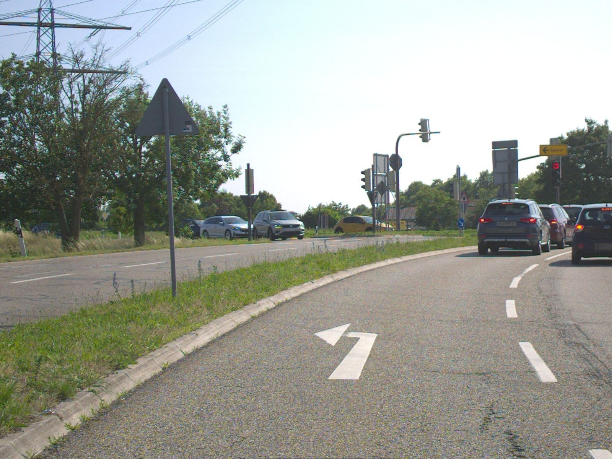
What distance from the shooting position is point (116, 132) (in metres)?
40.8

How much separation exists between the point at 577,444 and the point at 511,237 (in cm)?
2911

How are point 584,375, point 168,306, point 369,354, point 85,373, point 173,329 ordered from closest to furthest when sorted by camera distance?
point 85,373 < point 584,375 < point 369,354 < point 173,329 < point 168,306

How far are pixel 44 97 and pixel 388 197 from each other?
30299mm

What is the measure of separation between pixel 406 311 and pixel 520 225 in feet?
65.0

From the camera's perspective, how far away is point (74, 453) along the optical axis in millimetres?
7746

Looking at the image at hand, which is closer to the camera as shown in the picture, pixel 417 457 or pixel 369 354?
pixel 417 457

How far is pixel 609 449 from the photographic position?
7925mm

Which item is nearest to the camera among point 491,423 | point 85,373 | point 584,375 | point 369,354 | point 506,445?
point 506,445

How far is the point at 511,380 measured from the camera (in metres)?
11.0

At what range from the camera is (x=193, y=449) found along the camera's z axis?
26.0 feet

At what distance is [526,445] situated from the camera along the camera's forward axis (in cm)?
817

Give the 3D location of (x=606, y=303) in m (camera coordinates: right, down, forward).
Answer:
(4.33, 1.06, 18.84)

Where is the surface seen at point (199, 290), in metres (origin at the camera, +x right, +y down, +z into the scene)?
(-1.51, 0.86, 18.49)

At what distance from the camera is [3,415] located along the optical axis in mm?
8026

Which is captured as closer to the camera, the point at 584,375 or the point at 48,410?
the point at 48,410

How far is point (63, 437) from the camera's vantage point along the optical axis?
8074 mm

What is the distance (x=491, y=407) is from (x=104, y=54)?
32.9 m

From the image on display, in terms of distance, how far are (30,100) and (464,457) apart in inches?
1345

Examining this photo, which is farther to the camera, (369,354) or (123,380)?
(369,354)

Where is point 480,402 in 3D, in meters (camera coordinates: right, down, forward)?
(1.30, 1.28, 9.73)

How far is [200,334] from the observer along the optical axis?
13.5 meters

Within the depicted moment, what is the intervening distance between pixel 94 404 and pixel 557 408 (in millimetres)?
3315
